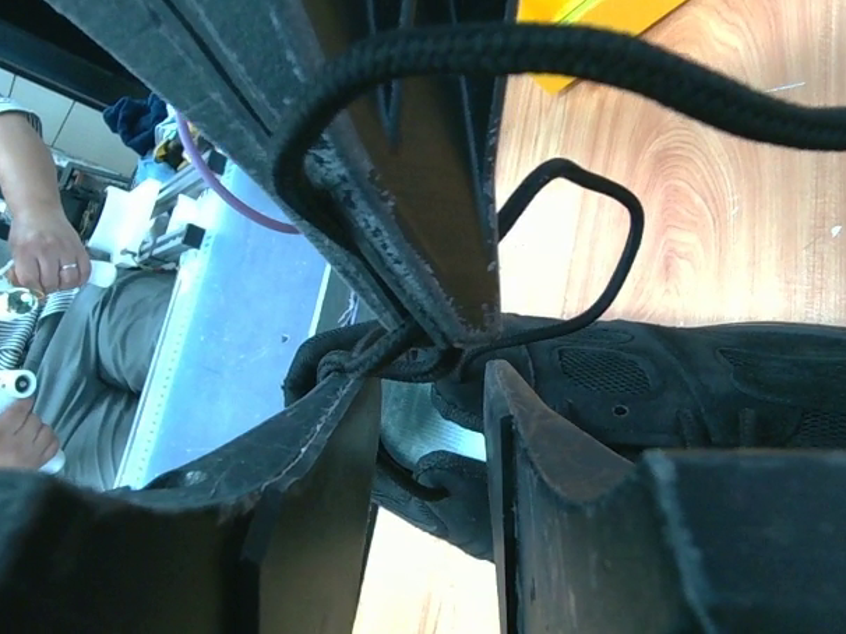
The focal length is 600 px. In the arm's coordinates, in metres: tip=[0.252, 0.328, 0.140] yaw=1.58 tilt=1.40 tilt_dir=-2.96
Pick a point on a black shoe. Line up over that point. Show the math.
Black shoe: pixel (733, 386)
Spot straight below the gripper: (678, 446)
Gap right in the image ≈ 0.050 m
Gap up in the image ≈ -0.002 m
Image right, in the arm's axes = (cos(yaw), sin(yaw)) = (cos(1.58), sin(1.58)) = (-0.009, 1.000)
Image up, in the arm's axes = (-sin(yaw), cos(yaw)) = (-1.000, -0.009)
Move = gap right × image right + gap up × image up = 0.050 × (-0.009, 1.000) + (-0.002) × (-1.000, -0.009) = (0.002, 0.050) m
New position = tip + move = (0.252, 0.328) + (0.002, 0.050) = (0.254, 0.378) m
Distance to move = √(0.002² + 0.050²) = 0.050 m
Lined up to begin with (within 0.02 m)? 0.050 ≥ 0.02, so no
